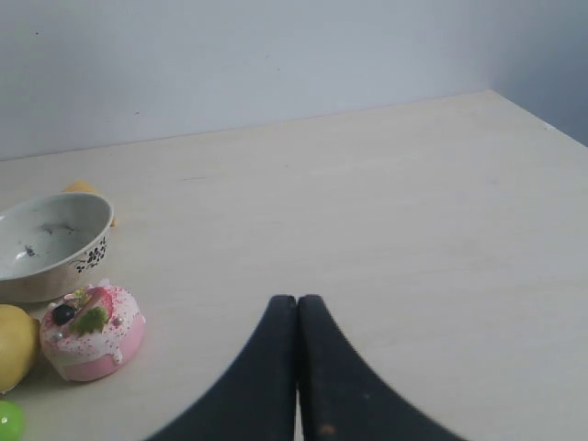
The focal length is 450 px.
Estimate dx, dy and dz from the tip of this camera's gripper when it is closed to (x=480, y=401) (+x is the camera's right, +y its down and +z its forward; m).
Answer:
(0.114, 0.089, 0.162)

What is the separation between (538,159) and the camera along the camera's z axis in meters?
0.523

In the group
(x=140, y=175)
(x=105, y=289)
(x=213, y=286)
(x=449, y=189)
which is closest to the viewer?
(x=105, y=289)

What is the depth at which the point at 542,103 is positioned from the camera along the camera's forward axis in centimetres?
73.2

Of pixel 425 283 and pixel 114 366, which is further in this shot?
pixel 425 283

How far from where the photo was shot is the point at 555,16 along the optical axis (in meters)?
0.663

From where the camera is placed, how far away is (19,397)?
31.6cm

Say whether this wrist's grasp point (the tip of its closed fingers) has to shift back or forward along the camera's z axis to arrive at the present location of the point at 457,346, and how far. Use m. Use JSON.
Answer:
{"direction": "forward", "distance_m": 0.198}

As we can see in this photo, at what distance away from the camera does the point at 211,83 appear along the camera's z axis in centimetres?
65.4

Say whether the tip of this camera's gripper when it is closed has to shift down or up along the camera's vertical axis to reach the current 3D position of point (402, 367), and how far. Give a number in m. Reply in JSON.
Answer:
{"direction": "down", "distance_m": 0.077}

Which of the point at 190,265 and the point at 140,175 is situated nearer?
the point at 190,265

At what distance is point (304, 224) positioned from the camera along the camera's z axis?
46.0 centimetres

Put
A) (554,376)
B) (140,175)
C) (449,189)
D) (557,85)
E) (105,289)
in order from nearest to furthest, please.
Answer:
(554,376) → (105,289) → (449,189) → (140,175) → (557,85)

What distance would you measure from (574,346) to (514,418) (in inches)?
3.09

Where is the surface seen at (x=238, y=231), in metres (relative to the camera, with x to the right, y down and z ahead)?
(-0.056, 0.030, 0.462)

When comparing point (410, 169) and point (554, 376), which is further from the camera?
point (410, 169)

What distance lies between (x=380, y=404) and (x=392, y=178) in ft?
1.516

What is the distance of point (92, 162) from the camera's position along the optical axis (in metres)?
0.642

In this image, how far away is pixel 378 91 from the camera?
2.259ft

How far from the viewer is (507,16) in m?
0.656

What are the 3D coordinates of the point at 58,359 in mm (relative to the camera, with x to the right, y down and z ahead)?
(-158, 106, 308)

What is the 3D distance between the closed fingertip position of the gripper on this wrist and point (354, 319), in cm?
23.7

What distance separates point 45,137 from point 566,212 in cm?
67.4

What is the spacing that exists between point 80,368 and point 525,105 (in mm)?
720

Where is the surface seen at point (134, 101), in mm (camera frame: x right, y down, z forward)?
(-228, -145, 657)

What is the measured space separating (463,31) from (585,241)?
1.258 ft

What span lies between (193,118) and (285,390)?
2.098 feet
